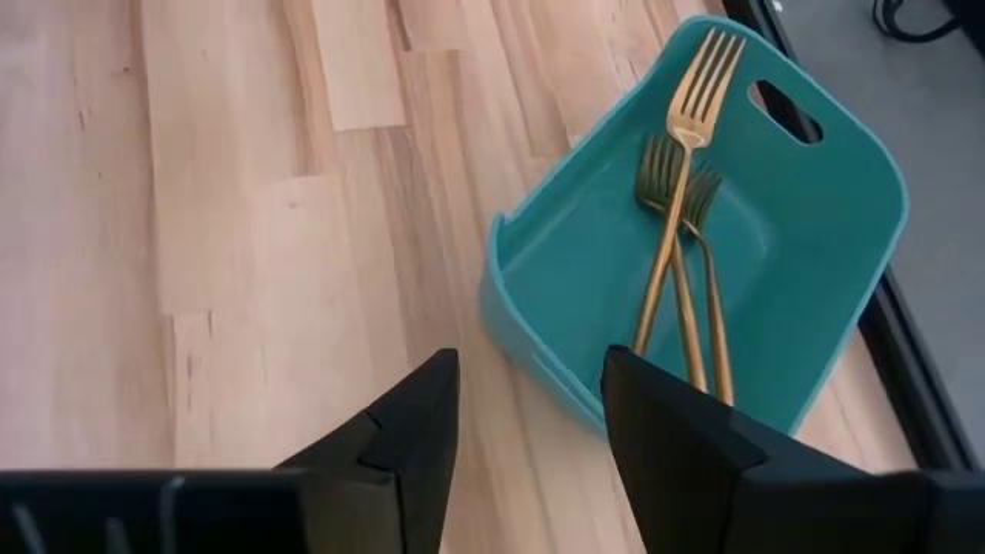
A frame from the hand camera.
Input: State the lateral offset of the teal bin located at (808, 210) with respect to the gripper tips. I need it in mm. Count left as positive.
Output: -172
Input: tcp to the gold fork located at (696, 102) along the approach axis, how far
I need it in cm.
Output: 19
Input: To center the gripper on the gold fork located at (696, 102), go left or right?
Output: right
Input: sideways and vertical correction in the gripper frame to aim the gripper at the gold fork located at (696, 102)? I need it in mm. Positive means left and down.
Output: -100, -52
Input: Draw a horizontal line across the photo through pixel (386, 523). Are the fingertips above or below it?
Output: above
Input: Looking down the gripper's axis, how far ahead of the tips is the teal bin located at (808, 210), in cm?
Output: 18
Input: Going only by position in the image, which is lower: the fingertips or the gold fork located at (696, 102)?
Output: the fingertips
